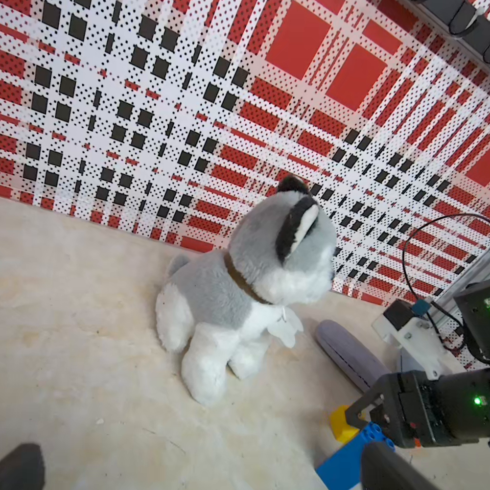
Pulling the long blue brick at 341,468 to centre it in the picture: is the trailing edge its left or right side?
right
Is the gripper's left side, from the camera's view, the side facing the plush husky?
no
With pixel x growing to the right, is the x of the long blue brick at 341,468 minus the x of the plush husky positive or negative?
positive
Which sideways error, left or right from the camera's view, does the gripper have when the small yellow brick at 344,424 is the reference?
left
After applying np.flipud to the image, which would appear lower, the plush husky or the small yellow brick at 344,424?
the plush husky
